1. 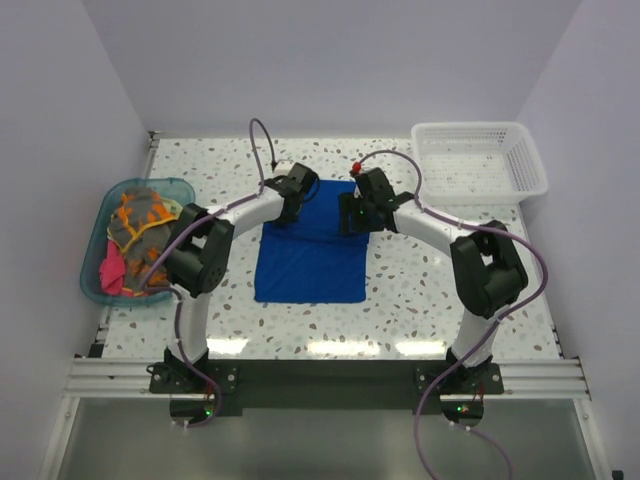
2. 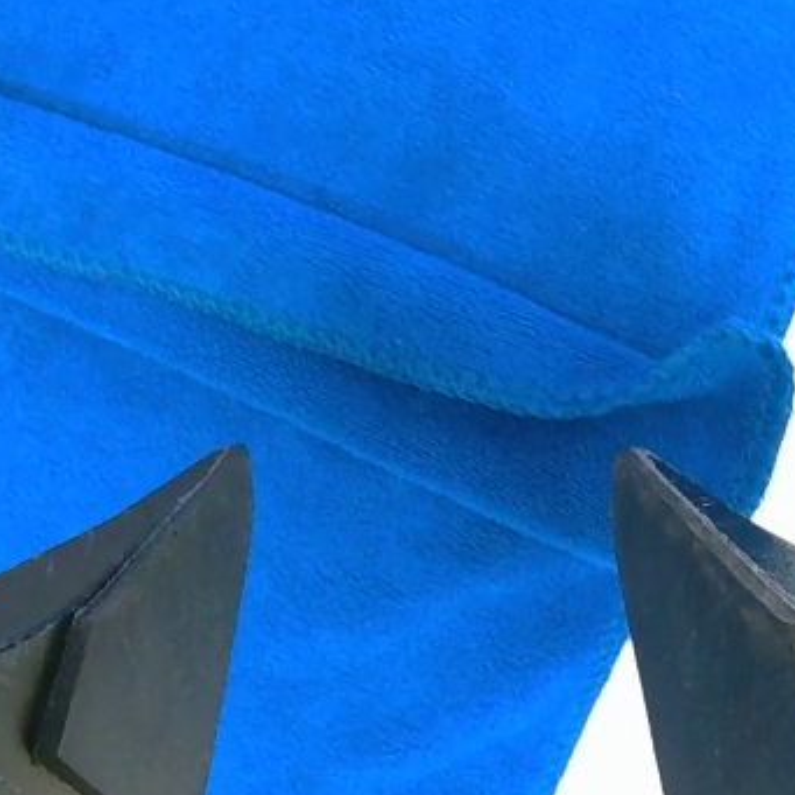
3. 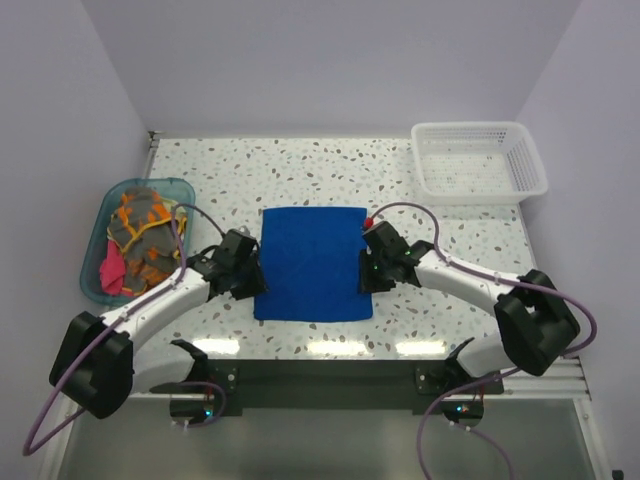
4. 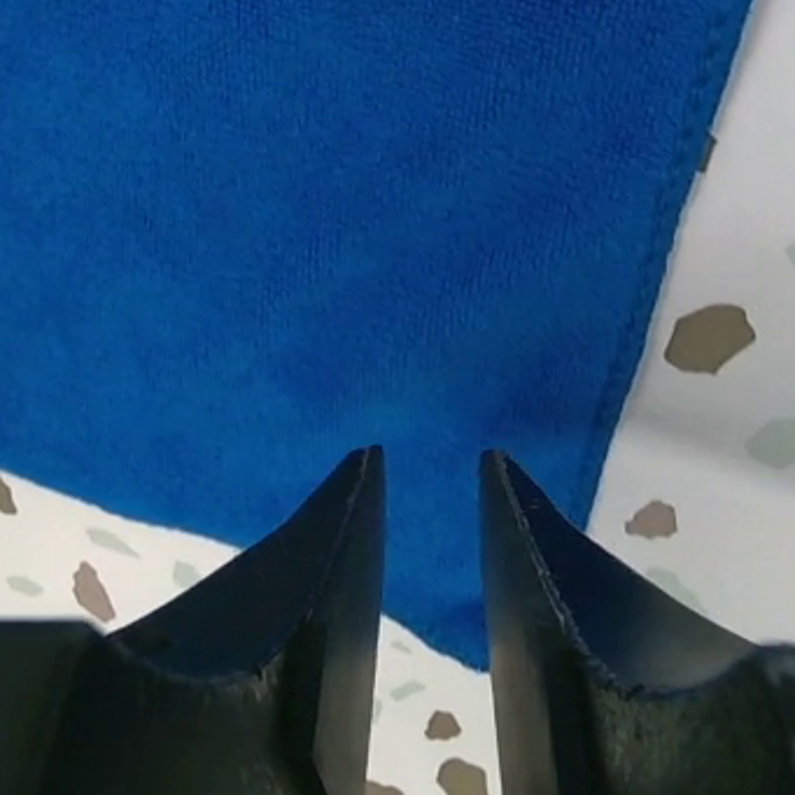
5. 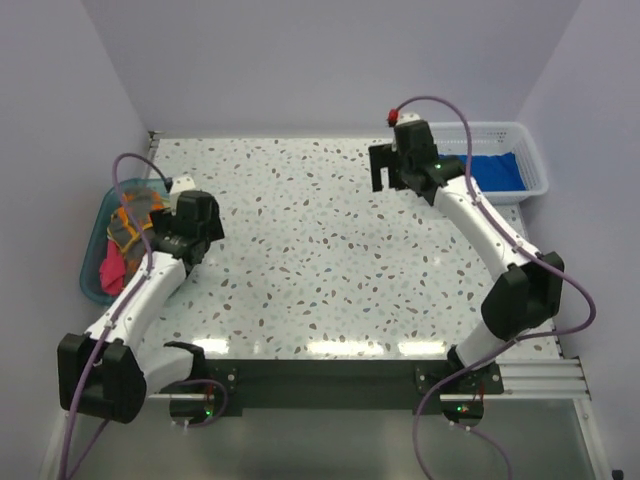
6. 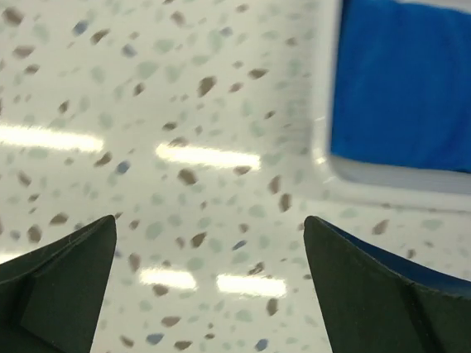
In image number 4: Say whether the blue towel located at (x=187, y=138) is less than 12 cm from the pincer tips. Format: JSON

{"value": true}

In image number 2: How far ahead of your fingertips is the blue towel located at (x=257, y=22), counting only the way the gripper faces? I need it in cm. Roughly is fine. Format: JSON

{"value_cm": 8}

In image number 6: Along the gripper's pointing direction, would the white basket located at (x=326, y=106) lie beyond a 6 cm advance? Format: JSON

{"value": true}

